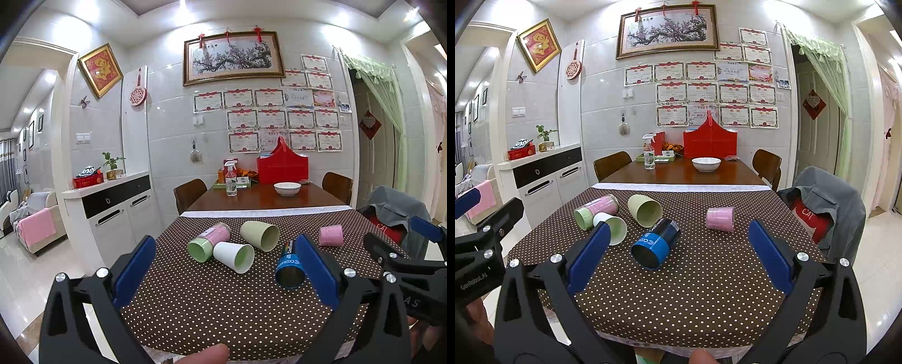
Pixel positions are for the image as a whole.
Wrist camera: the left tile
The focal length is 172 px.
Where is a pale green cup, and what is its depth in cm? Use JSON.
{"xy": [259, 235], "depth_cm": 44.0}
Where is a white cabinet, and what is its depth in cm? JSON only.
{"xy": [111, 207], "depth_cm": 110.5}
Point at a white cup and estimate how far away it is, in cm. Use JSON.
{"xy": [235, 256], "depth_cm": 36.1}
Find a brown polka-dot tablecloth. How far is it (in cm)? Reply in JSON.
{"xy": [223, 313], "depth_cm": 26.0}
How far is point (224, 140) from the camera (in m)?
1.51
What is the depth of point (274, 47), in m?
1.21
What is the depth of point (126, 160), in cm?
167.9
